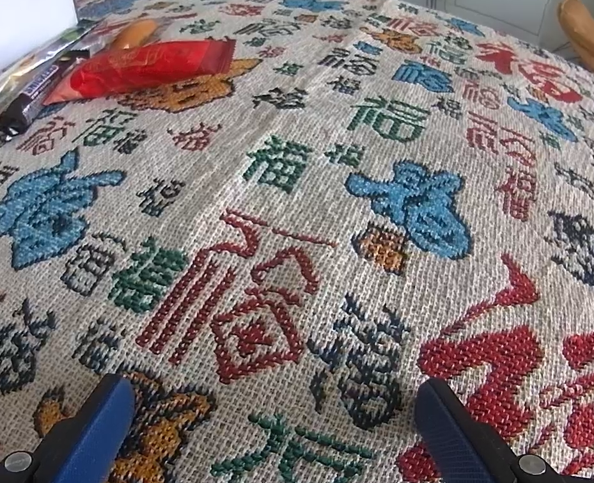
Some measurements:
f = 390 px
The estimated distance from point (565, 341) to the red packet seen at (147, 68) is 26 centimetres.
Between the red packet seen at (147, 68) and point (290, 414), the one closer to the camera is point (290, 414).
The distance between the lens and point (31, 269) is 14 centimetres.
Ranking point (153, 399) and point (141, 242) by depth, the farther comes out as point (141, 242).
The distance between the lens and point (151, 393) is 11 centimetres.
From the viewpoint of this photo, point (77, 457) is 6 centimetres away.
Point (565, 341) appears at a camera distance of 13 centimetres.
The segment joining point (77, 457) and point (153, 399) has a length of 4 centimetres.
